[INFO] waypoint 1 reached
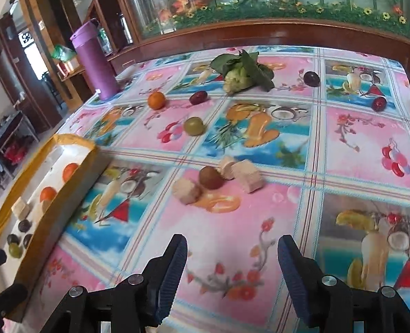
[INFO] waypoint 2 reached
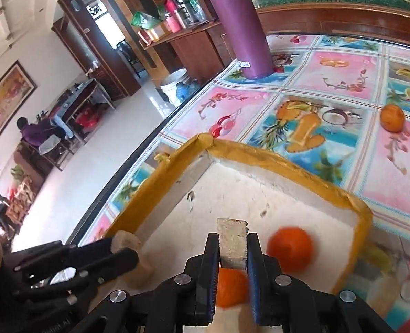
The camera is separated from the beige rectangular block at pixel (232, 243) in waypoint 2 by 10.9 cm.
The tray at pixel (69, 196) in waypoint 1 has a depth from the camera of 22.9 cm.
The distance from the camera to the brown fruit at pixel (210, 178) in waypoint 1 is 19.3 cm.
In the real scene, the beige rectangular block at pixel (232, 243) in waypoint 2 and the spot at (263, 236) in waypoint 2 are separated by 7.1 cm, point to point.
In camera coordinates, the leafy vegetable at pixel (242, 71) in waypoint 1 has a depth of 30.5 cm.
